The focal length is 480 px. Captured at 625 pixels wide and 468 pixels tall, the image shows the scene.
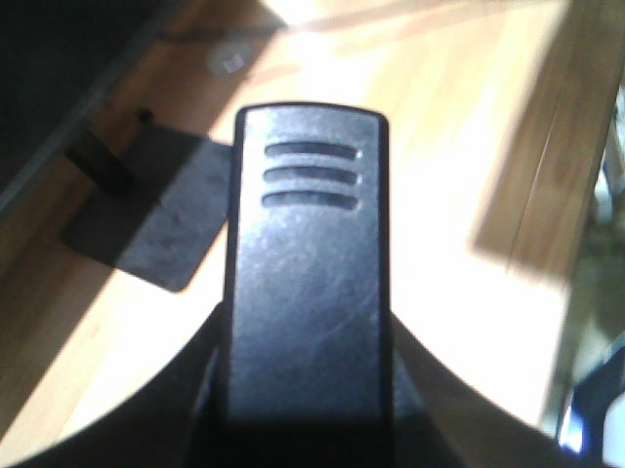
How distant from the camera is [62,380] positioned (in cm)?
36.9

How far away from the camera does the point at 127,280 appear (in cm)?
39.6

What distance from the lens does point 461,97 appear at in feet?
1.272

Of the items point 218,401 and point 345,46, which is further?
point 345,46

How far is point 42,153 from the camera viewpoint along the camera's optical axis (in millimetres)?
271

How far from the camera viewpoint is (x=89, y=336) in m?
0.381

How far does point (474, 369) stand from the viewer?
1.073ft

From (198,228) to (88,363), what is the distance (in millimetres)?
130

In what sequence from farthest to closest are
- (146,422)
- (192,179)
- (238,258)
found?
(192,179), (238,258), (146,422)

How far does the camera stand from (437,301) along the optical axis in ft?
1.139

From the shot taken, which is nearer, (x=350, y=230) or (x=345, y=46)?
(x=350, y=230)

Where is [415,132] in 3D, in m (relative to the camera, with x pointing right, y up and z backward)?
(0.091, 0.065, -0.388)

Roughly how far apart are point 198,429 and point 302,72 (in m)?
0.431

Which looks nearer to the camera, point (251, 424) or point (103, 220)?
point (251, 424)

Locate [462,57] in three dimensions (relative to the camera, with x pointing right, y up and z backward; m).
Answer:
(0.135, 0.131, -0.409)

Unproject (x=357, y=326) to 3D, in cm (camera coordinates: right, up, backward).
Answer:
(1.0, -2.0, -8.6)

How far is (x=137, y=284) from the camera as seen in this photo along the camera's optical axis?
391 mm

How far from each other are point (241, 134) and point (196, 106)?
41.2cm

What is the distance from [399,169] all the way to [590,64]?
7.51 inches

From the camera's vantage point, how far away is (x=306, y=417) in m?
0.081

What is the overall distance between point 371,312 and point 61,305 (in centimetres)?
38.7

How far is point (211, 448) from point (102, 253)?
0.374 meters

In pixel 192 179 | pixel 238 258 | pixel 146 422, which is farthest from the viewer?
pixel 192 179
